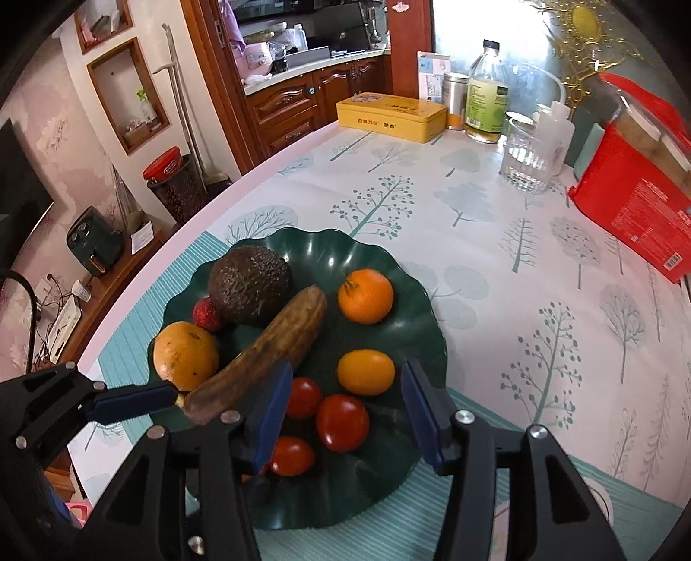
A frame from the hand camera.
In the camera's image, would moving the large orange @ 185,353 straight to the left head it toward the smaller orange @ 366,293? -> No
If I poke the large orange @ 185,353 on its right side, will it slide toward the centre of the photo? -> No
